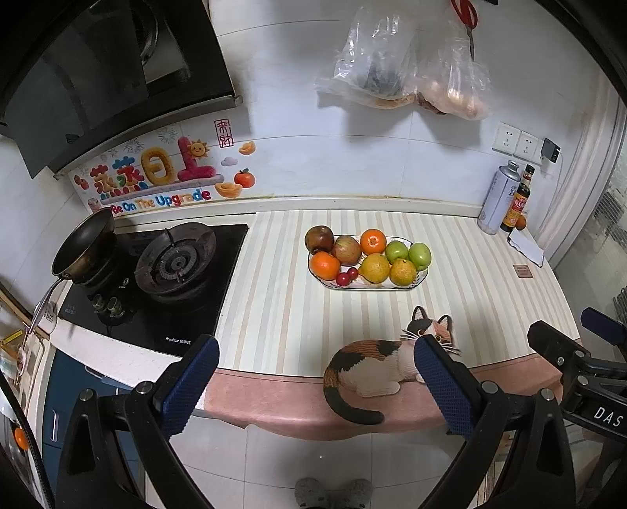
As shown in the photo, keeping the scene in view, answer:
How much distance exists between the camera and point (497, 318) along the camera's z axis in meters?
0.44

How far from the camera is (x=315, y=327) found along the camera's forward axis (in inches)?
18.44

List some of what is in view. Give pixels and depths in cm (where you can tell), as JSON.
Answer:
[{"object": "gas hob", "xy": [172, 262], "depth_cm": 57.2}, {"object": "oval plate", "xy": [419, 280], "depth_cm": 50.6}, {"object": "pan", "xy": [84, 243]}, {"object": "brownish apple", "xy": [347, 249], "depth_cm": 51.9}, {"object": "cat-shaped mat", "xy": [376, 364], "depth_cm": 41.1}, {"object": "dark red apple", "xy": [319, 239], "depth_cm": 51.9}]

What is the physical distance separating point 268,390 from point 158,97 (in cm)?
65.8

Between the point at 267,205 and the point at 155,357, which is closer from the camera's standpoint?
the point at 155,357

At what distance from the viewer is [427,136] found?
19.99 inches

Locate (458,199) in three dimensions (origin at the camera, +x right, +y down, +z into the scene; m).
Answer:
(0.458, -0.215, 0.649)

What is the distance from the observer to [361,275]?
1.761 ft

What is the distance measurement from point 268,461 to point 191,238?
103.5cm

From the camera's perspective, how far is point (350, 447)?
0.88 metres

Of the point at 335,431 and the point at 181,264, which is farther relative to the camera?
the point at 181,264

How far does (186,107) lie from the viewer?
1.252 ft

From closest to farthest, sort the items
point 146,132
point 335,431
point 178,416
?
point 178,416 → point 335,431 → point 146,132

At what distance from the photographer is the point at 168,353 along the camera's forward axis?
16.74 inches

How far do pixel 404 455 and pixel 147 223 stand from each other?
1.50 meters

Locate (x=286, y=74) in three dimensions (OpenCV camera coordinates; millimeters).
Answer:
(-65, -432, 410)

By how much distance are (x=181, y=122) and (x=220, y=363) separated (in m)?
0.61

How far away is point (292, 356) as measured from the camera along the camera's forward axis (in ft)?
1.42
